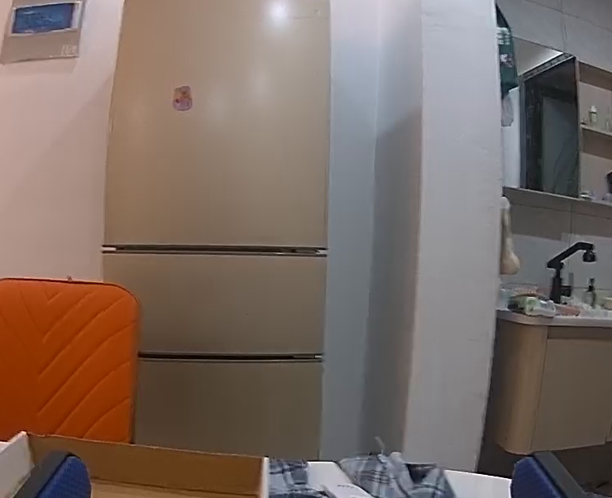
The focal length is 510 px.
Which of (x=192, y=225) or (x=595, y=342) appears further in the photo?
(x=595, y=342)

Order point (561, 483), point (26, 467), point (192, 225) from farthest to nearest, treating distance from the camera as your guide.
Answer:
point (192, 225), point (26, 467), point (561, 483)

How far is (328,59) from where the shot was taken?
1.20 meters

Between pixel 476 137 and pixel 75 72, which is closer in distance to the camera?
pixel 476 137

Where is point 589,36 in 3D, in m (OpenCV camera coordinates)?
(1.256, -0.987, 1.885)

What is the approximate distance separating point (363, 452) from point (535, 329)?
73.4 cm

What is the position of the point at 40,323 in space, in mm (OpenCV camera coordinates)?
(-419, 109, 720)

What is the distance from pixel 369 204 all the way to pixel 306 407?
813 mm

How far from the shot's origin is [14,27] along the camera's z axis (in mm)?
1568

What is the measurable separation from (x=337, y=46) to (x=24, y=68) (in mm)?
1144

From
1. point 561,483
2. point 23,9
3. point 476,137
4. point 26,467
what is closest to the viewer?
point 561,483

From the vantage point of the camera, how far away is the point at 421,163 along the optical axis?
1.32 m

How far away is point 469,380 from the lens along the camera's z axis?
1.31 m

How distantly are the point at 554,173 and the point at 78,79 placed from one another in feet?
5.87

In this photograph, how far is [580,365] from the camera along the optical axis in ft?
4.42

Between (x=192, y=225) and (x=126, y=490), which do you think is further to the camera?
(x=192, y=225)

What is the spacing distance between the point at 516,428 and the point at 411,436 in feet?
1.16

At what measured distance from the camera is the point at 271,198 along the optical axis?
1.18 m

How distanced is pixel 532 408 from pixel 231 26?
4.355ft

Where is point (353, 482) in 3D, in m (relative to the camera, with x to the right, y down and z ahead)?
(0.050, 0.239, 0.482)

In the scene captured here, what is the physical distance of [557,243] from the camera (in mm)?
1833

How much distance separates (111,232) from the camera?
3.684 feet

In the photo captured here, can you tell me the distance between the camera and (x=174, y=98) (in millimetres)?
1146
